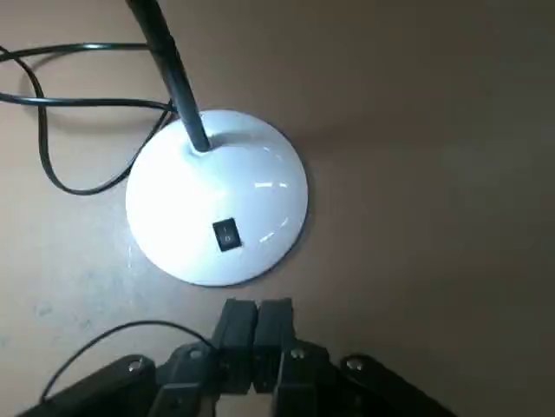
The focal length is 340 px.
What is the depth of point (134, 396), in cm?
8.8
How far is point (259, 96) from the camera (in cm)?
28.6
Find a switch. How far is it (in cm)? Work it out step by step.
Location: (227, 235)
Edge pixels: (222, 221), (232, 249)
Size in pixels = √((232 - 222)² + (249 - 221)²) = 30 px
True size ≈ 2.2 cm
Distance = focal length × true size / size in pixels = 340 × 2.2 / 30 = 24.9 cm
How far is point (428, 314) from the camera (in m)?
0.251
